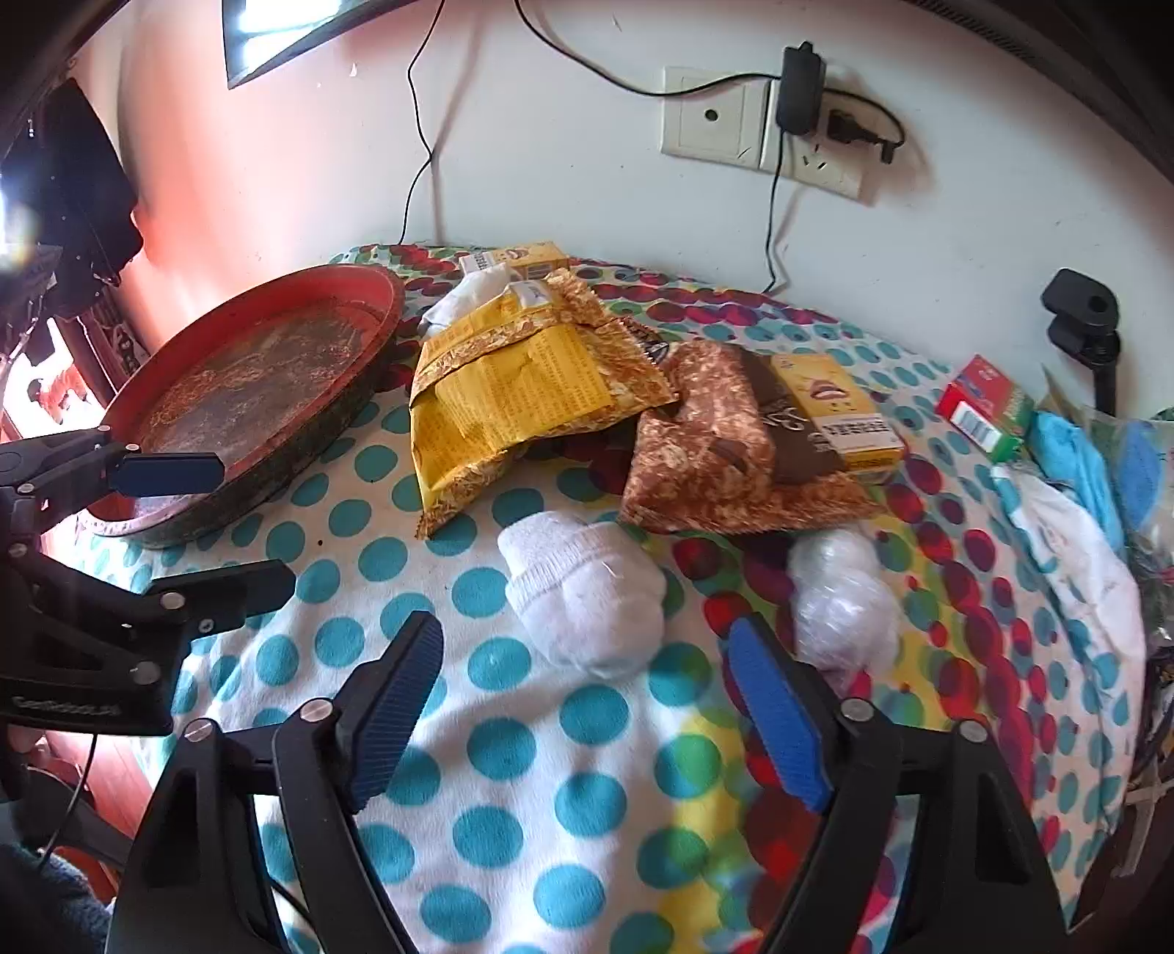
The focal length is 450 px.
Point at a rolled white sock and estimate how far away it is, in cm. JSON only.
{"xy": [580, 595], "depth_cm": 14.3}
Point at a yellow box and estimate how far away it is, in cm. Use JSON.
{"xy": [837, 412], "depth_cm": 21.2}
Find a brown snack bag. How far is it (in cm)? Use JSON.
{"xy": [727, 441], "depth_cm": 15.6}
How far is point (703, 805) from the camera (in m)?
0.12
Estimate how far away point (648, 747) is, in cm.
14.0
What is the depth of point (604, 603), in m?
0.14
